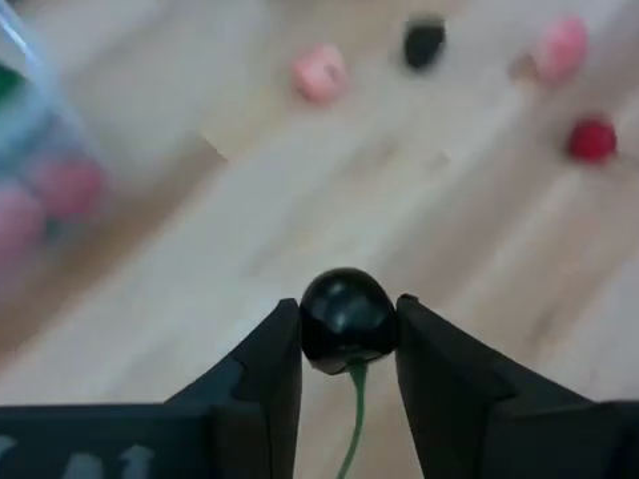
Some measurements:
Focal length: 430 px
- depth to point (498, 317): 20.3cm
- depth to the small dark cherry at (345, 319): 9.7cm
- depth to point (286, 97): 25.8cm
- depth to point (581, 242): 21.5cm
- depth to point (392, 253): 21.8cm
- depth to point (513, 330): 20.1cm
